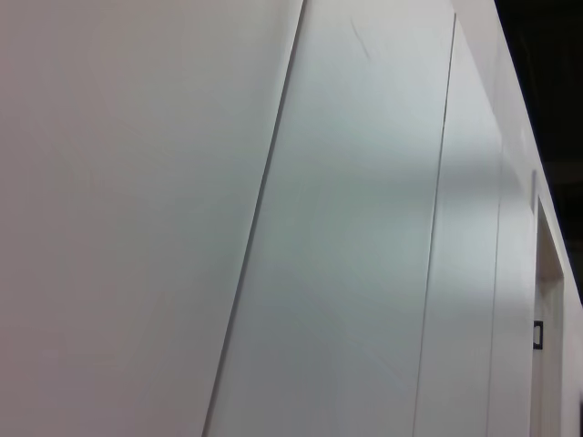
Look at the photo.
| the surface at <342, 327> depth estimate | 51.3 centimeters |
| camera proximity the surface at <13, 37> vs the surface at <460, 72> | the surface at <13, 37> |
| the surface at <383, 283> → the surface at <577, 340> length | 222.5 centimeters |
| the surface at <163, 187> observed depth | 33.1 centimeters |
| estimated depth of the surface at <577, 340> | 244.1 centimeters |
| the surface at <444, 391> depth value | 76.4 centimeters |
